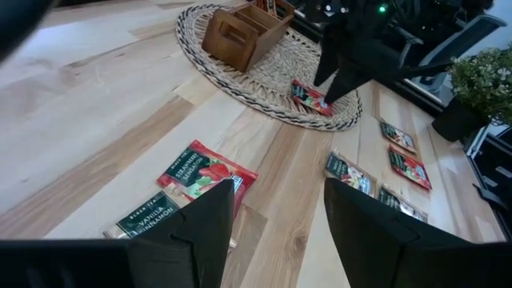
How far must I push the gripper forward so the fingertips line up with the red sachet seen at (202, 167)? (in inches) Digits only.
5.3
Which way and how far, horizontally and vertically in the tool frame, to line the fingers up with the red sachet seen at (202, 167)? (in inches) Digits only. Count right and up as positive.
-2.6, -2.0
